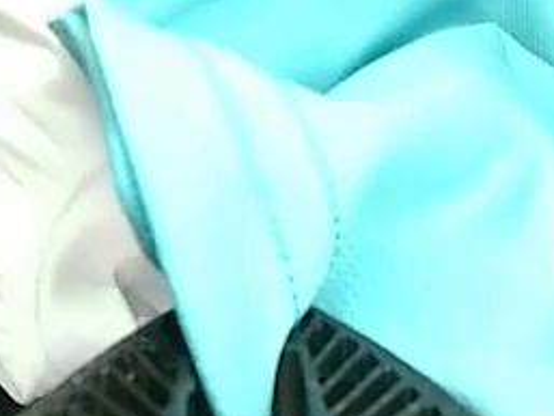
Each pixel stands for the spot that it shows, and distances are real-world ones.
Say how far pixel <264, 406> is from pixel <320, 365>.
Straight line: 1.5 cm.
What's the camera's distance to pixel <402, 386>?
Approximately 10.8 cm.
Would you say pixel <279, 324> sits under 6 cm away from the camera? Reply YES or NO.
NO.
